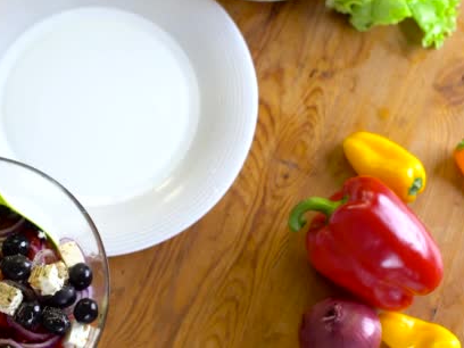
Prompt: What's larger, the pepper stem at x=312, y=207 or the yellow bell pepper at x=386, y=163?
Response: the yellow bell pepper

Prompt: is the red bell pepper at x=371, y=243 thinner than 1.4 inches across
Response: no

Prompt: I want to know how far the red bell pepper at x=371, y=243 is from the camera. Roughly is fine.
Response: 34 inches

